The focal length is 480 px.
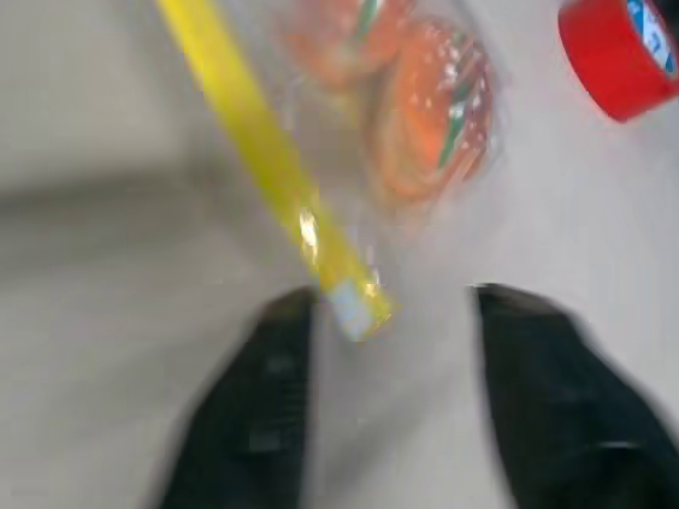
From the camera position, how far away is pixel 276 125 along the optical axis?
95mm

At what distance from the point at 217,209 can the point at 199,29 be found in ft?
0.156

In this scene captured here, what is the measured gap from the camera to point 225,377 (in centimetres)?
7.1

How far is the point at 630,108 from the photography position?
35.3 centimetres

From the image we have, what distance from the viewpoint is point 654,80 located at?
1.078ft

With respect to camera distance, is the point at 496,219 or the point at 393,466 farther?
the point at 496,219

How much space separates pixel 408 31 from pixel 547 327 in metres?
0.126

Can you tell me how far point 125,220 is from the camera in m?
0.114

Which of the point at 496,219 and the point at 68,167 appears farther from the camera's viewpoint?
the point at 496,219

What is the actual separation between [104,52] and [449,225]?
123mm

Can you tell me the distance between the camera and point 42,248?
102mm

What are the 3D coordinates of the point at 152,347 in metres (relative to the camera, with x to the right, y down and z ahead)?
(-0.042, 0.021, 0.107)

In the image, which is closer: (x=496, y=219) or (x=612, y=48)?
(x=496, y=219)

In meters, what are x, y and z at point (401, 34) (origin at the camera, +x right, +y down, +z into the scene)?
(0.022, -0.076, 0.161)

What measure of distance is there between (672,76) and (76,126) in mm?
399

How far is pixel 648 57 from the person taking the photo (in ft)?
1.043

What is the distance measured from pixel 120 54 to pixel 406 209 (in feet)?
0.322

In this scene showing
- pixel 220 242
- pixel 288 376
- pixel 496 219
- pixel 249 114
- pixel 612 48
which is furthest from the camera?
pixel 612 48

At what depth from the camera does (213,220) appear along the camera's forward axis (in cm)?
12.6

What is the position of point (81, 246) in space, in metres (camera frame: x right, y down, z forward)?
(-0.058, -0.002, 0.107)

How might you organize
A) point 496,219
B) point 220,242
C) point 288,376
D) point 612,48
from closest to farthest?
point 288,376
point 220,242
point 496,219
point 612,48

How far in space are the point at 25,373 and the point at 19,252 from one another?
0.083 feet

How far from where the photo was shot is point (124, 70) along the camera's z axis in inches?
4.88
